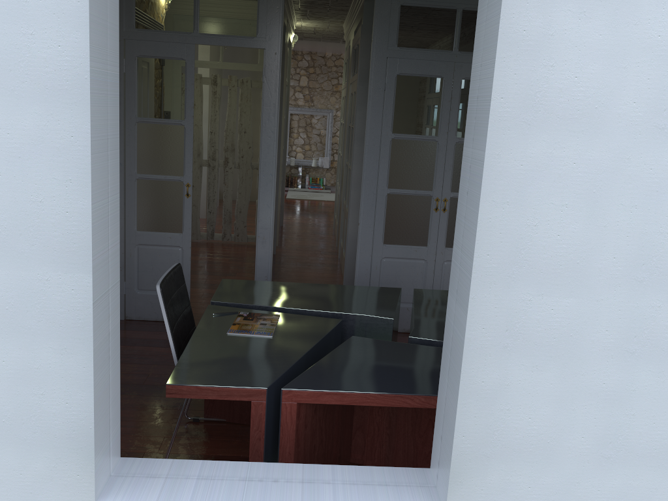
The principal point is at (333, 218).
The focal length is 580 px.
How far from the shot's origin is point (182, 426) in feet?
10.4

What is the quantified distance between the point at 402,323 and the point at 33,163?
11.8 ft

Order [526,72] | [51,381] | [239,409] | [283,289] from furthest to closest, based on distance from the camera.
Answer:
[283,289] > [239,409] > [51,381] > [526,72]

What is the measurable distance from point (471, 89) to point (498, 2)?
0.25 metres

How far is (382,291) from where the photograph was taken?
3.63 metres

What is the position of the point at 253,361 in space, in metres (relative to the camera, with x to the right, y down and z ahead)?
(-0.35, 0.62, 2.52)

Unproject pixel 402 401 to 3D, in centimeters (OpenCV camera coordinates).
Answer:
(27, 74, 232)

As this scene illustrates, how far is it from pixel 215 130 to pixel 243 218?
116cm

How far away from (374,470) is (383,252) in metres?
2.92

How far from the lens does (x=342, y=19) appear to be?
25.7ft

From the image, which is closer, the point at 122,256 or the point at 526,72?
the point at 526,72

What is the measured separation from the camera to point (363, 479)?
1.72m

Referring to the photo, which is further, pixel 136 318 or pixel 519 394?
pixel 136 318

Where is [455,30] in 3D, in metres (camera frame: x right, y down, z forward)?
(0.92, -1.41, 4.35)

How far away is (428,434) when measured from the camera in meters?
2.83

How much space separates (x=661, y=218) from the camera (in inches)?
65.8

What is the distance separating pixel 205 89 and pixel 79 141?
290 inches

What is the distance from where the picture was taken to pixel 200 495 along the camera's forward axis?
1.60 meters

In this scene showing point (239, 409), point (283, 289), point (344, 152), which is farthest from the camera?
point (344, 152)

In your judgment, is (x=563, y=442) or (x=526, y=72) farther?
(x=563, y=442)

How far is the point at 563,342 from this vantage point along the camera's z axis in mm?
1729

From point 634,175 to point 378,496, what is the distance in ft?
3.83

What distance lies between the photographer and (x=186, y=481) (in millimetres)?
1652
